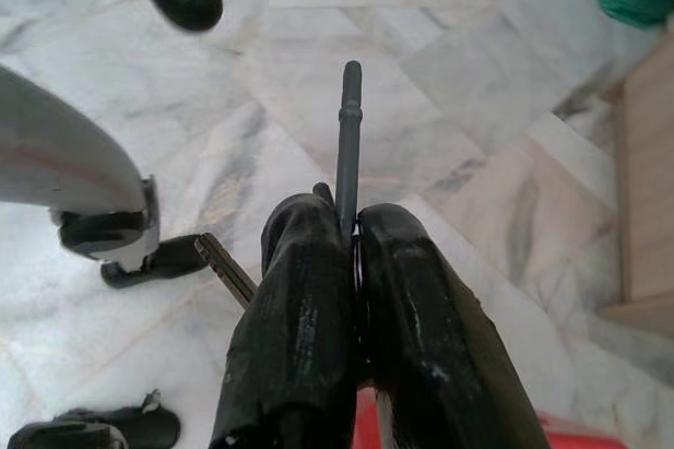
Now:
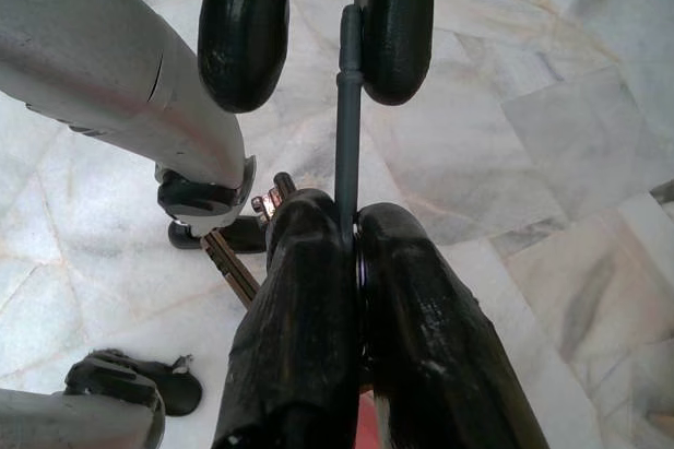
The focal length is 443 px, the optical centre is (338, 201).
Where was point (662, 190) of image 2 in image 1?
[562, 107]
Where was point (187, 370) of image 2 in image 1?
[158, 406]
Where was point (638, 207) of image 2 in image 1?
[545, 127]
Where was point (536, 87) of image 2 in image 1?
[427, 41]
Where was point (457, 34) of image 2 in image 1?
[340, 8]
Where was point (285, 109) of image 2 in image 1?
[190, 123]
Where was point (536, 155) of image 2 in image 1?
[443, 104]
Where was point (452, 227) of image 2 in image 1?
[381, 192]
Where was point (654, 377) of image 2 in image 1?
[595, 275]
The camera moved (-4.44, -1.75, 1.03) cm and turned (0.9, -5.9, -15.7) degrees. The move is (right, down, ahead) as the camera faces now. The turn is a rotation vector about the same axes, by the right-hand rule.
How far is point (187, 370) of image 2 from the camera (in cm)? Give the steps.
Match in image 1: (158, 406)
Lens distortion: small
Without the rotation = (158, 406) rotated by (-0.9, 5.9, 15.7) degrees = (161, 357)
Parallax in x = 161 - 187 = -26 px
Pixels from centre = 161 - 338 = -177 px
Depth = (focal length · move right - pixels from centre · move ahead) / parallax = (443 · (-4.44) - (-177) · 1.03) / (-26) = (-1966.92 - (-182.31)) / (-26) = -1784.61 / (-26) = 68.6 cm
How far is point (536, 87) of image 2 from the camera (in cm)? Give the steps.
Match in image 1: (427, 41)
Lens distortion: small
Without the rotation = (427, 41) rotated by (-0.9, 5.9, 15.7) degrees = (515, 81)
Parallax in x = 515 - 536 = -21 px
Pixels from centre = 515 - 338 = 177 px
Depth = (focal length · move right - pixels from centre · move ahead) / parallax = (443 · (-4.44) - 177 · 1.03) / (-21) = (-1966.92 - 182.31) / (-21) = -2149.23 / (-21) = 102.3 cm
